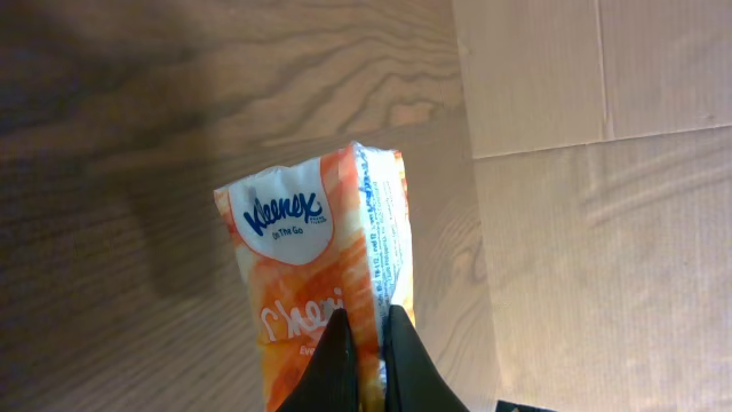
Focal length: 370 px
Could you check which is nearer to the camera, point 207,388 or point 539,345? point 207,388
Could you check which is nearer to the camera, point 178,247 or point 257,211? point 257,211
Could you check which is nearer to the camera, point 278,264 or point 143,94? point 278,264
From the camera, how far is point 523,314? 0.57 m
